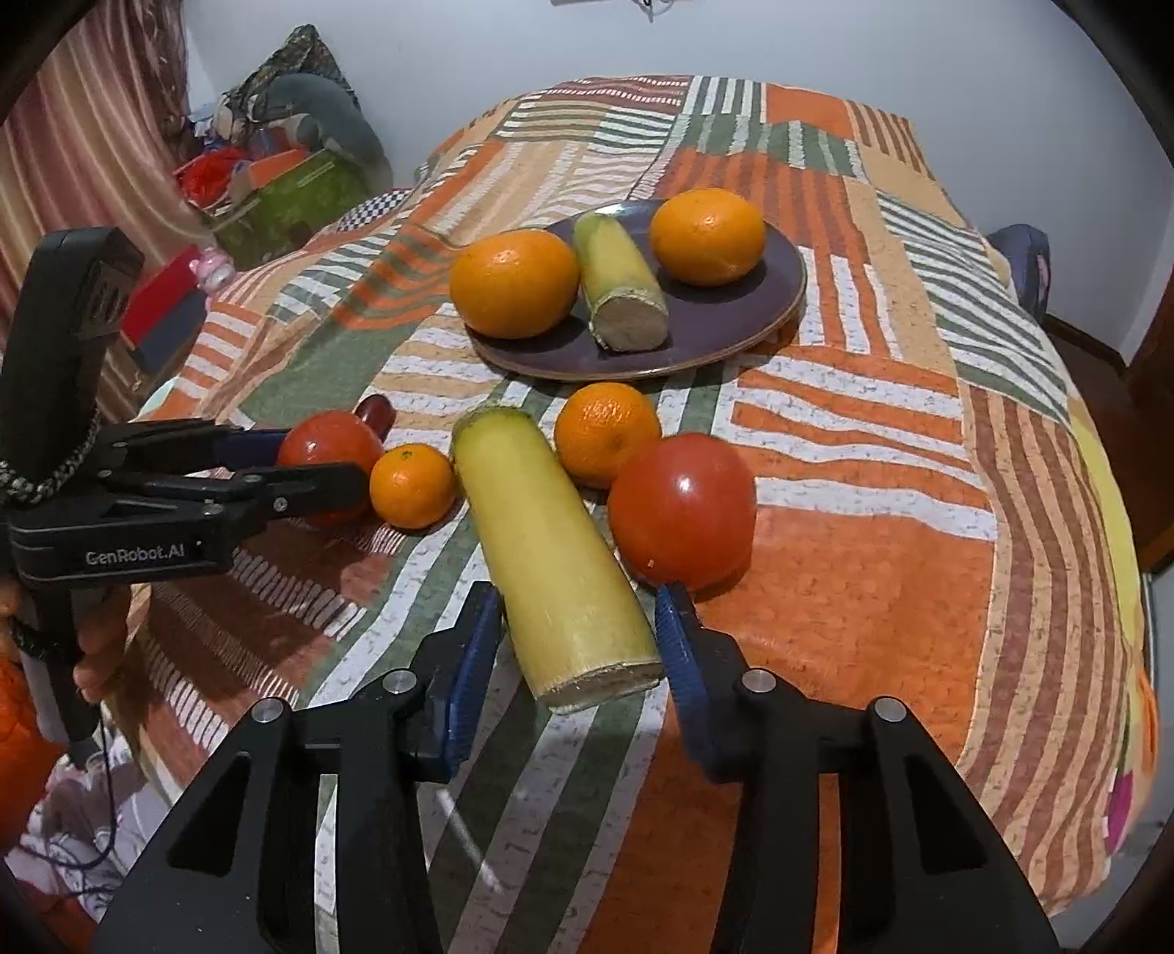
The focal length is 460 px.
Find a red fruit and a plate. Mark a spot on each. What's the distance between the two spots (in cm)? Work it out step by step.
Red fruit: at (682, 505), depth ≈ 11.7 cm
Plate: at (711, 323), depth ≈ 20.3 cm
Gap in the image plane ≈ 9.2 cm
Depth gap = 20.3 - 11.7 = 8.6 cm
Total distance = √(gap in the image plane² + depth gap²) = √(9.2² + 8.6²) = 12.6 cm
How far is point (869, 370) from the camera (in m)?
0.18
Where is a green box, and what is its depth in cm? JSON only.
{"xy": [307, 197], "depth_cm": 107.3}
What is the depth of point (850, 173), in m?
0.31
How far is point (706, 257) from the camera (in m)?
0.20
